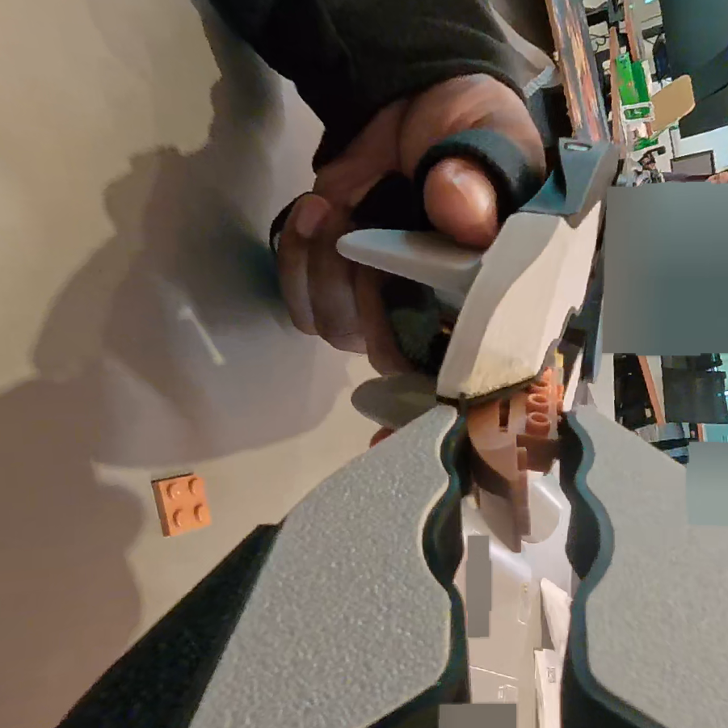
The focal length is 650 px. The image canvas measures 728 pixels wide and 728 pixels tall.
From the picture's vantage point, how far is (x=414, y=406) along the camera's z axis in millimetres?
185

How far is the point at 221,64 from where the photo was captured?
11.15 inches

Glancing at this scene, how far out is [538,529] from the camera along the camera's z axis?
0.410 m

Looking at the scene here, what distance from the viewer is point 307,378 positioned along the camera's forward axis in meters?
0.280

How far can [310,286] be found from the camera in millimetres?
237

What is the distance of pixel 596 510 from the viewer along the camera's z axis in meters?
0.090

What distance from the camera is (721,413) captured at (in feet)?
9.987

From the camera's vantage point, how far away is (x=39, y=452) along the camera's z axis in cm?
18.0

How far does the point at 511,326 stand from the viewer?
0.135 meters
